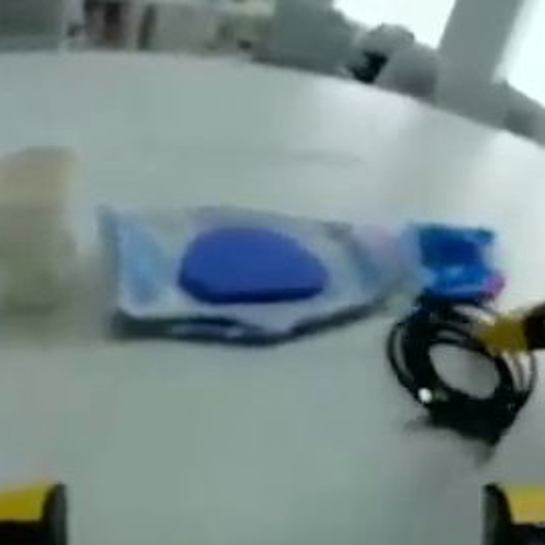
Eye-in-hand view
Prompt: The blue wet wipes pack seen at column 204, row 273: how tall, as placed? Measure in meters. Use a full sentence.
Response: As it sits, the blue wet wipes pack seen at column 204, row 273 is 0.024 m tall.

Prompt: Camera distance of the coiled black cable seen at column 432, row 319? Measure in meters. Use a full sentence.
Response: In camera coordinates, the coiled black cable seen at column 432, row 319 has a depth of 0.323 m.

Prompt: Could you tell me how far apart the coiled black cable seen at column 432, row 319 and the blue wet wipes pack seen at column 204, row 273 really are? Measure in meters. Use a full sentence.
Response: The blue wet wipes pack seen at column 204, row 273 lies at a distance from the coiled black cable seen at column 432, row 319 of about 0.179 m.

